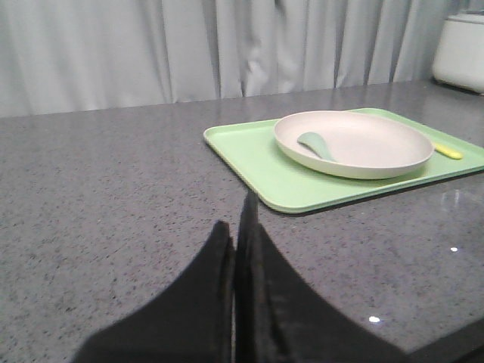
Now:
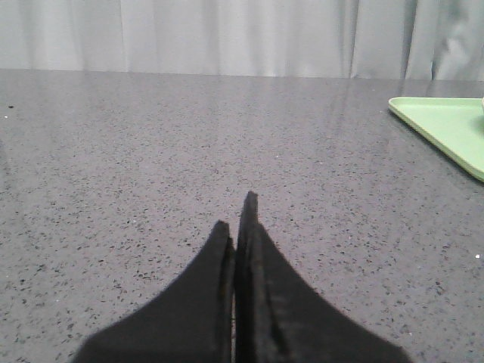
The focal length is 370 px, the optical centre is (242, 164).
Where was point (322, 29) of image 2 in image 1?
[136, 60]
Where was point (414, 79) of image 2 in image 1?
[228, 99]
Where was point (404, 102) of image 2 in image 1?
[217, 131]
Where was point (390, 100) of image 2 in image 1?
[205, 132]
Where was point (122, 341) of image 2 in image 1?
on the gripper
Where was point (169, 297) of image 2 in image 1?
on the gripper
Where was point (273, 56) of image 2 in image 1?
[90, 89]
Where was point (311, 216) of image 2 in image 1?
[134, 287]
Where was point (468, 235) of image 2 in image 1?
hidden
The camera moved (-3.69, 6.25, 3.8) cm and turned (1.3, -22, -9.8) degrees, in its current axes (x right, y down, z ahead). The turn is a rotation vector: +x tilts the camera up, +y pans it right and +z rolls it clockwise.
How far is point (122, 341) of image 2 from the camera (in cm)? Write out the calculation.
Match in image 1: it moves with the camera, so can't triangulate
Estimated depth ≈ 5.6 cm
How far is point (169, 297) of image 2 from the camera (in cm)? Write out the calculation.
Match in image 1: it moves with the camera, so can't triangulate
Estimated depth ≈ 7.3 cm
